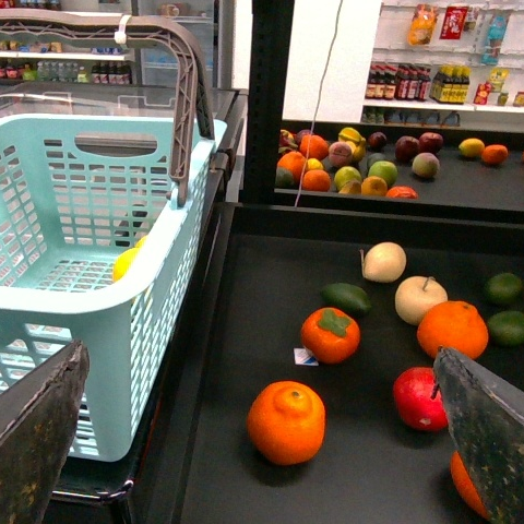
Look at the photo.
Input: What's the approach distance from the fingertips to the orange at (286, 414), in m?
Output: 0.26 m
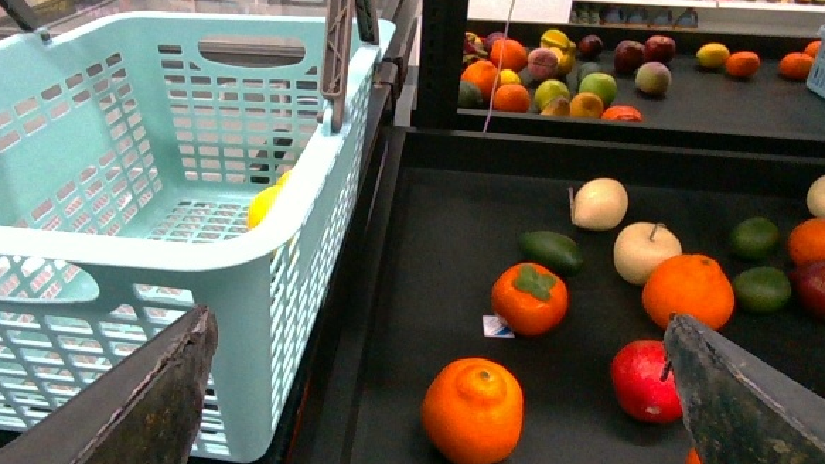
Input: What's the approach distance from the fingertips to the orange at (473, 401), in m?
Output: 0.26 m
